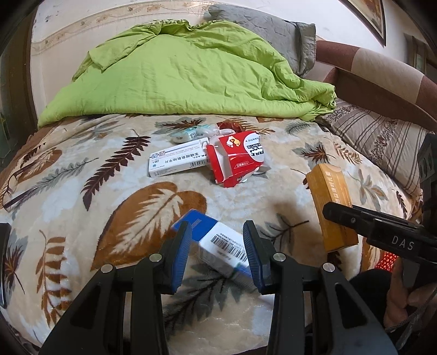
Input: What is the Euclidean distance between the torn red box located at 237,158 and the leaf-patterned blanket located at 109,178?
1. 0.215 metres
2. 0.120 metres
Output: 1
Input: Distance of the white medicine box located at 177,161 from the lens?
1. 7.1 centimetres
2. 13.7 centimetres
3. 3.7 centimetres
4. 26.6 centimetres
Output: 4
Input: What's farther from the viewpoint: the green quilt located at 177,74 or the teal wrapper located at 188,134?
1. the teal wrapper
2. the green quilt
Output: 2
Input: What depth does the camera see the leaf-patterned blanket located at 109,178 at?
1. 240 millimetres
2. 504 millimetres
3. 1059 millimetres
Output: 1
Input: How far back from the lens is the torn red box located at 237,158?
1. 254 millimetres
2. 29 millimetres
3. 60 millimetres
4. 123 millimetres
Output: 1
